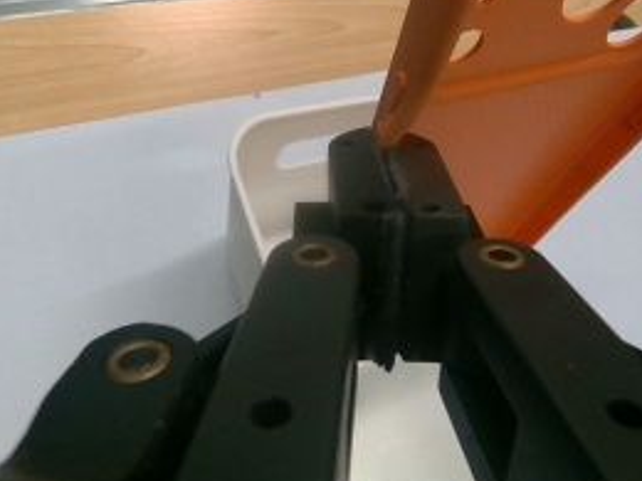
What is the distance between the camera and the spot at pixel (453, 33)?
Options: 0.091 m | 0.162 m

0.091 m

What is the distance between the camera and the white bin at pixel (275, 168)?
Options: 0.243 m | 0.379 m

0.243 m

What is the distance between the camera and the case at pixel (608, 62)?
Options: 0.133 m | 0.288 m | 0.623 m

0.133 m

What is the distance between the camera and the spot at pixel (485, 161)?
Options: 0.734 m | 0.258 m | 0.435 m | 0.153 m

0.153 m

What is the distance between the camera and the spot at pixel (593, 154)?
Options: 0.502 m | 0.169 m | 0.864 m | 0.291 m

0.169 m

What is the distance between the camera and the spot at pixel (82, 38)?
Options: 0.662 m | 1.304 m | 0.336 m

0.336 m

